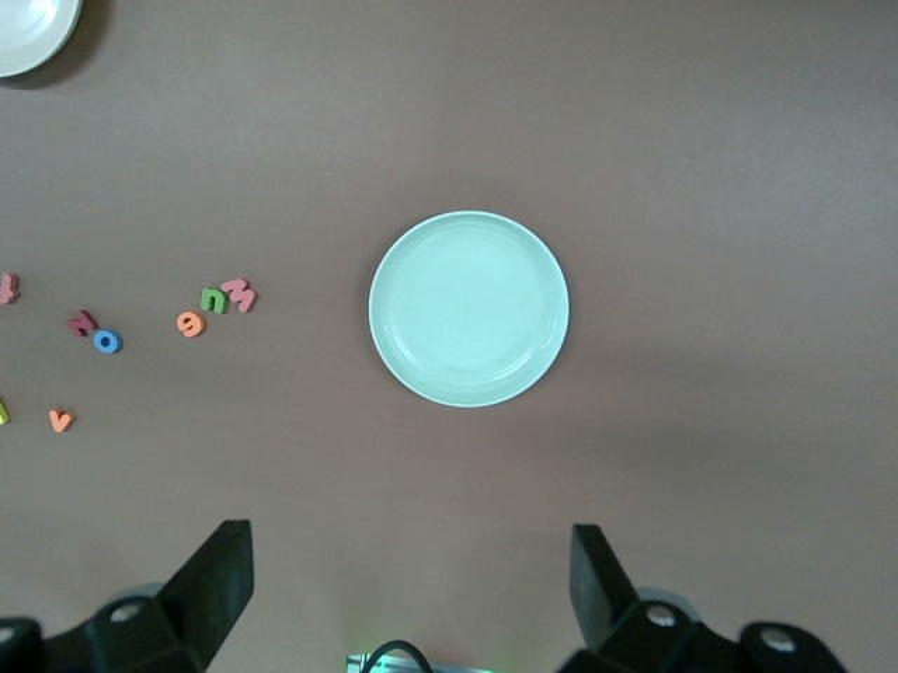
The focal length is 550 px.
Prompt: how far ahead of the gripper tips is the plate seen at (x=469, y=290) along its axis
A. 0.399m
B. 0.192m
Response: A

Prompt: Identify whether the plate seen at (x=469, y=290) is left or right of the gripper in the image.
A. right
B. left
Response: A

